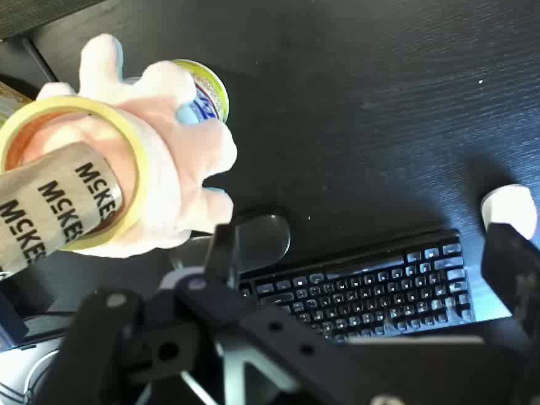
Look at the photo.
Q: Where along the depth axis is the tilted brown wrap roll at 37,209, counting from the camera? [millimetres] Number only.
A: 239
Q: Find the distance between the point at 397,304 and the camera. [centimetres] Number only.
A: 63.3
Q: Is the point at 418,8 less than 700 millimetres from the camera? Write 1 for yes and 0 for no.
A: 1
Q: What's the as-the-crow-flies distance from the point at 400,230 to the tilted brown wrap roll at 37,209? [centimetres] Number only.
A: 49.6
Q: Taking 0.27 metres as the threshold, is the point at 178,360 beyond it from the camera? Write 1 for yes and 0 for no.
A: 0
